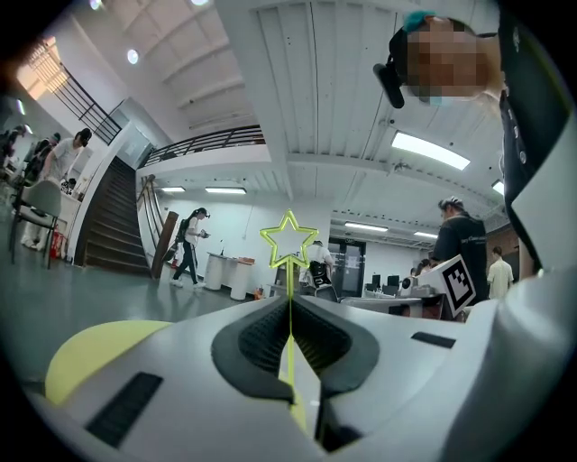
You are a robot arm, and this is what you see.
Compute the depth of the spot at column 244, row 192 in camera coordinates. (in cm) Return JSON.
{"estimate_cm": 284.7}
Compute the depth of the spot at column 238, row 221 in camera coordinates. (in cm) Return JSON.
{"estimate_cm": 321.9}
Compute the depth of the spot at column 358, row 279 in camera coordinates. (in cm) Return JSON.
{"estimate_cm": 427.9}
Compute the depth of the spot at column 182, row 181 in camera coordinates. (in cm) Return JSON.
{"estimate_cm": 334.5}
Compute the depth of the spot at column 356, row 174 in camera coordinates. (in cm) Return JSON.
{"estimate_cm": 219.6}
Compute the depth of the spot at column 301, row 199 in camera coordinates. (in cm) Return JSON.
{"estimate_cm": 314.3}
